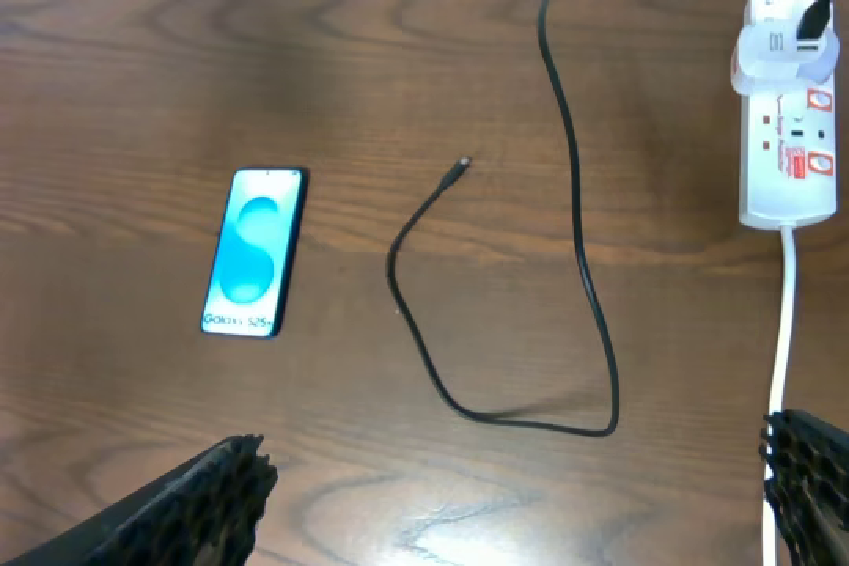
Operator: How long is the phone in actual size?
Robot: 156 mm
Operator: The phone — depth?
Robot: 459 mm
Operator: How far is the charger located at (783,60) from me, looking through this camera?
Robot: 369 mm
